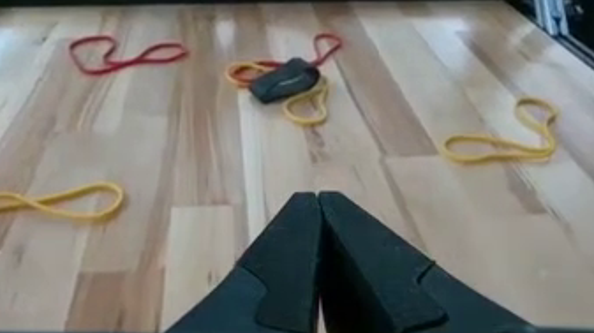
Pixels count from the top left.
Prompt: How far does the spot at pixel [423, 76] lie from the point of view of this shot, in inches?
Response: 19.0 inches.

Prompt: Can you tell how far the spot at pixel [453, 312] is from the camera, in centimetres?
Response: 6.4 centimetres.

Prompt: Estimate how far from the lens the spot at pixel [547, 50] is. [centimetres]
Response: 53.7 centimetres.

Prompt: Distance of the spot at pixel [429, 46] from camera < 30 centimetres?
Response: No.

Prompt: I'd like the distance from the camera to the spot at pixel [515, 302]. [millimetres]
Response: 287 millimetres.

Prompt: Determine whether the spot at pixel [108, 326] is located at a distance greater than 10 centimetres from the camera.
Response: Yes.

